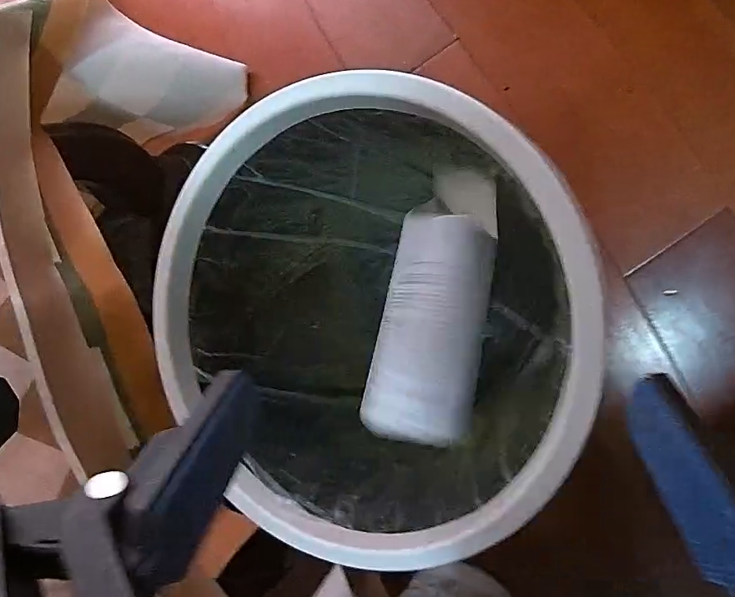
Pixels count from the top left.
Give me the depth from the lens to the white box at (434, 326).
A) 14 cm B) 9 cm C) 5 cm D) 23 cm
D

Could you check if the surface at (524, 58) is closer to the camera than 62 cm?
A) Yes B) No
A

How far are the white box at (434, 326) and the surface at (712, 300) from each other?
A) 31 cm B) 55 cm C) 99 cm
A

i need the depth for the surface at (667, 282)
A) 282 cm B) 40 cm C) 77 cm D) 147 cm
B

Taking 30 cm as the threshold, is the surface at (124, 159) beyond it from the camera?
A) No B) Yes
B

